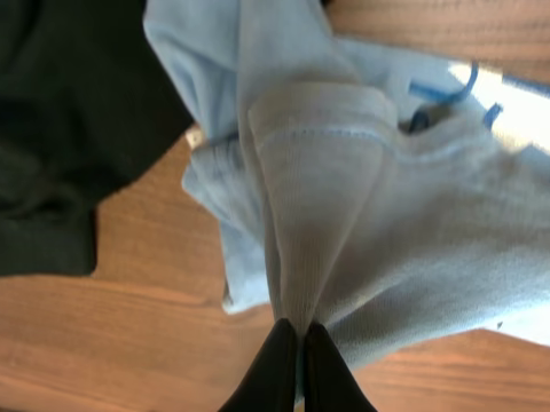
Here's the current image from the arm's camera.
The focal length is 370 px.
### distance camera the point at 259,102
Report lengths in mm.
179 millimeters

### distance camera the point at 368,54
Report lengths in mm.
182 millimeters

### distance camera the point at 366,109
Report lengths in mm.
176 millimeters

### distance camera the point at 195,255
Report lengths in mm.
291 millimeters

### distance camera the point at 40,118
Report lengths in mm.
236 millimeters

### distance camera the point at 54,30
Report lengths in mm.
201 millimeters

